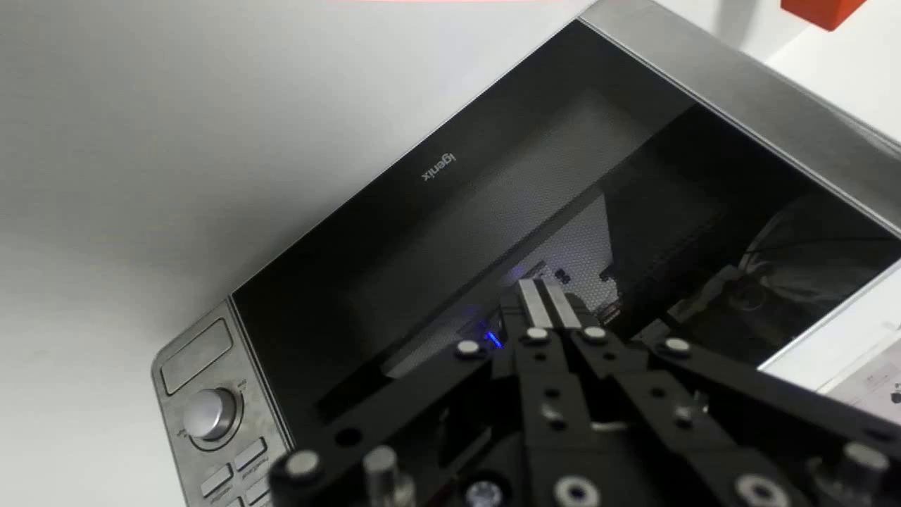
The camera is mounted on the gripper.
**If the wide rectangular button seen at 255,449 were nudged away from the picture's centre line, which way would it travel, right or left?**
left

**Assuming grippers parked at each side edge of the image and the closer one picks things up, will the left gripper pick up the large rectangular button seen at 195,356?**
yes

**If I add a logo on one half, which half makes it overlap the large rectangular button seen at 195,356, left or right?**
left

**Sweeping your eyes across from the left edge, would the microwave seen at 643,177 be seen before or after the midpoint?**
after

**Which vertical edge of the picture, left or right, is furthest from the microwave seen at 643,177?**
left

